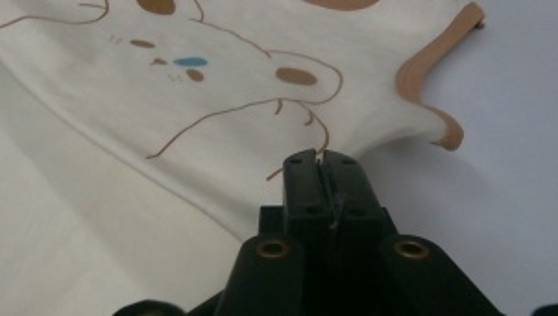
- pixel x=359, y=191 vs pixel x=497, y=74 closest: pixel x=359, y=191
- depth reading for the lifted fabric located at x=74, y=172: 7.8 inches
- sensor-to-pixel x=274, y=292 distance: 2.4 inches
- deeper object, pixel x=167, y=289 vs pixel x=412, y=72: pixel x=412, y=72
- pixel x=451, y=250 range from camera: 6.5 inches
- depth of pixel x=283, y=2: 10.2 inches
